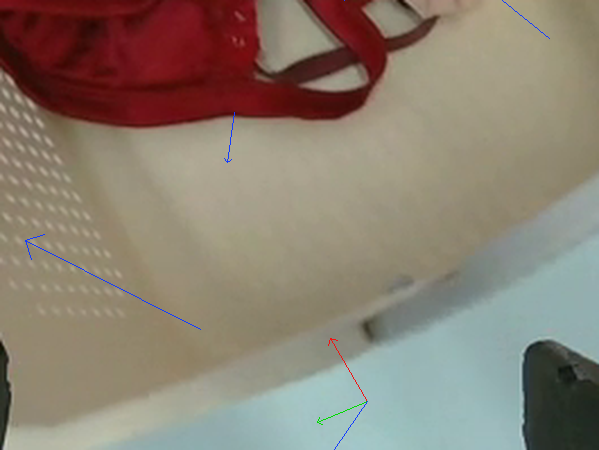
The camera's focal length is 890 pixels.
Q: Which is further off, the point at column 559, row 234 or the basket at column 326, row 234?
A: the basket at column 326, row 234
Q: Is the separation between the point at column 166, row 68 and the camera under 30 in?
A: yes
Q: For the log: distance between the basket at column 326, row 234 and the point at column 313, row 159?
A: 1.4 in
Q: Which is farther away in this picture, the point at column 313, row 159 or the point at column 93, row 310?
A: the point at column 313, row 159
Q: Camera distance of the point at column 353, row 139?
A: 16.0 in
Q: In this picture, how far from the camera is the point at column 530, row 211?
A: 15.2 in
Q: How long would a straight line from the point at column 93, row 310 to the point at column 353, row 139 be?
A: 5.6 in
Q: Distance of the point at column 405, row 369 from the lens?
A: 15.6 in
